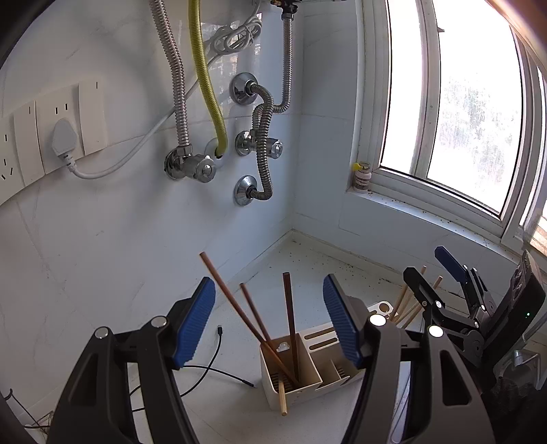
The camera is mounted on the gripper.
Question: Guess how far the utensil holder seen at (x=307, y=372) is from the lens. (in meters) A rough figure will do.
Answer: 0.23 m or so.

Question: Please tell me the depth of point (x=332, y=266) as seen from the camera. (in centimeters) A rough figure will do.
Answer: Maybe 60 cm.

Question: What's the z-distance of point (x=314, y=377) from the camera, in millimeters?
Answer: It's roughly 209 mm from the lens.

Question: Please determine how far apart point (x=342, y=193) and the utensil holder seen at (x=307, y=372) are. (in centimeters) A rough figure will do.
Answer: About 44 cm.

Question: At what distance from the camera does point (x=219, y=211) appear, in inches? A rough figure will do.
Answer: 15 in or so.

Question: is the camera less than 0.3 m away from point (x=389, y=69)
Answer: No

